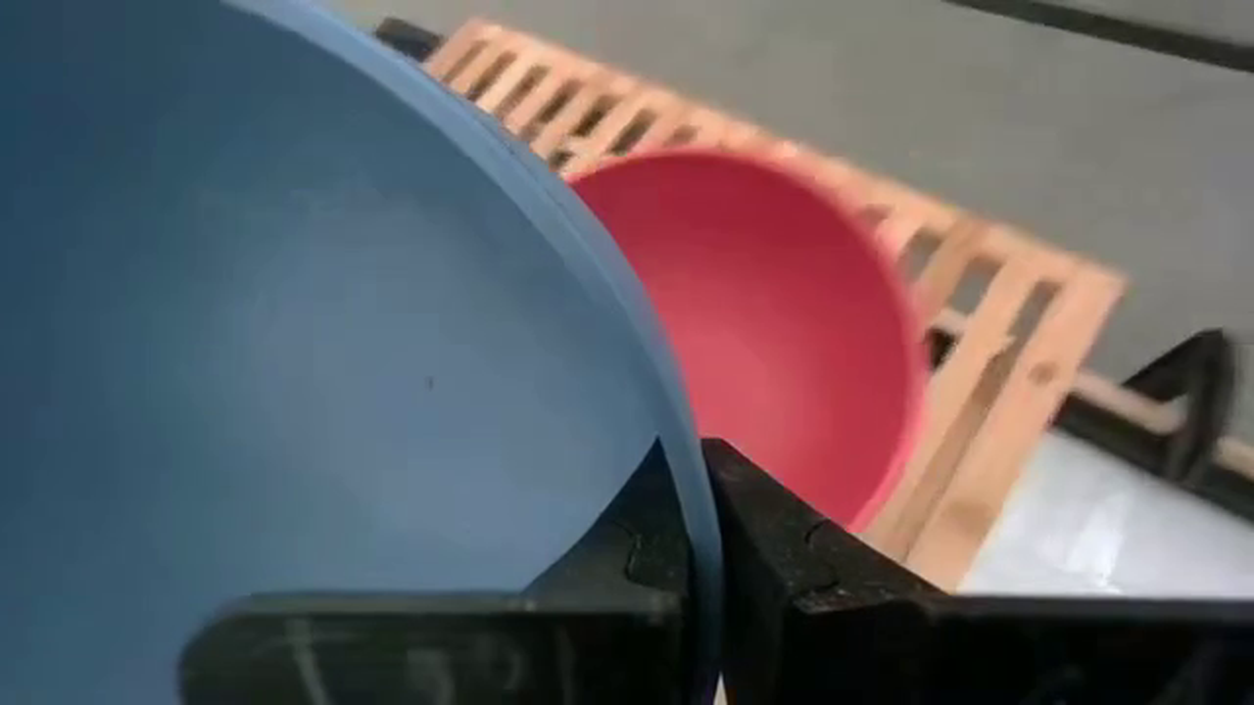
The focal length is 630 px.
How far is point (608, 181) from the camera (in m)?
0.22
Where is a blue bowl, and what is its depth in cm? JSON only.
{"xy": [341, 392], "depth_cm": 12.8}
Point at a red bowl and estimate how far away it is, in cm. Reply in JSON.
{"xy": [772, 282], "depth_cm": 22.6}
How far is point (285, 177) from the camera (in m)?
0.11
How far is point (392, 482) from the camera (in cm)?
13.2
